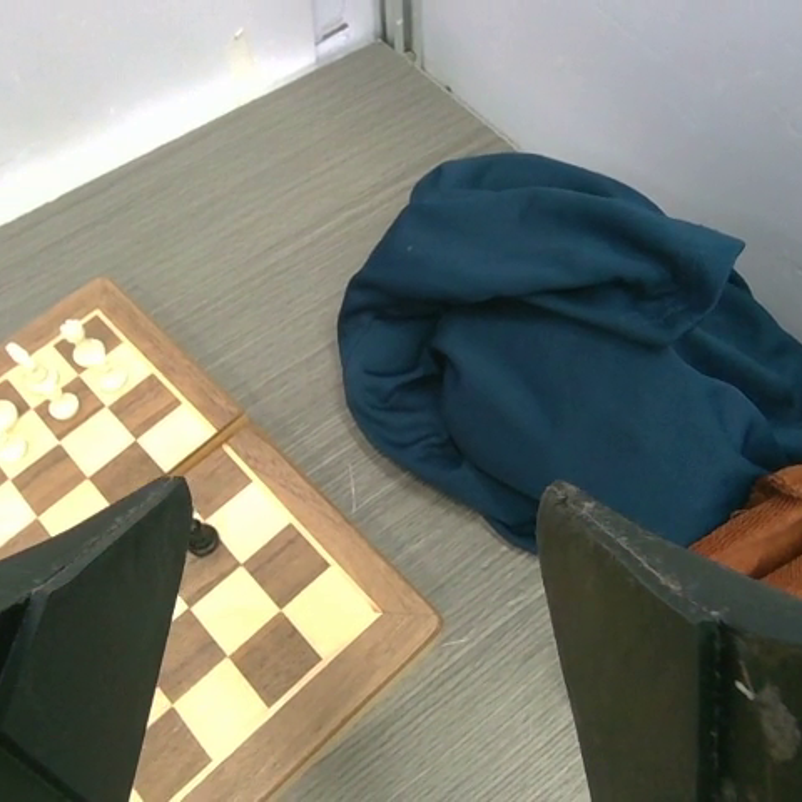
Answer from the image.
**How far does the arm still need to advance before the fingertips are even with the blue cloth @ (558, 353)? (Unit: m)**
About 0.145 metres, forward only.

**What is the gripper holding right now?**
Nothing, it looks empty

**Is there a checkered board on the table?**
Yes, there is a checkered board on the table.

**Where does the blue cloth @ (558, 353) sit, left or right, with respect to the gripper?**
Should be right.

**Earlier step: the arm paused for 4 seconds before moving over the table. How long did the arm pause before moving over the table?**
4 seconds

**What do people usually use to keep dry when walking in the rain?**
An umbrella or raincoat

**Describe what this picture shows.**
Two dark gripper fingers are over a grey wood-grain table with a chessboard holding a few pieces on the left and crumpled blue and orange-brown fabric on the right.

